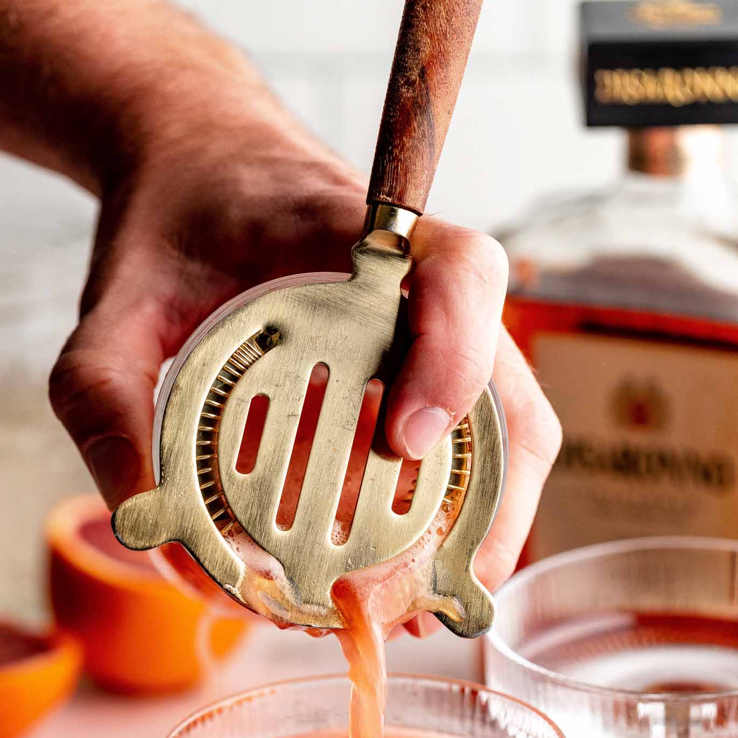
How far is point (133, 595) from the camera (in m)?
0.847
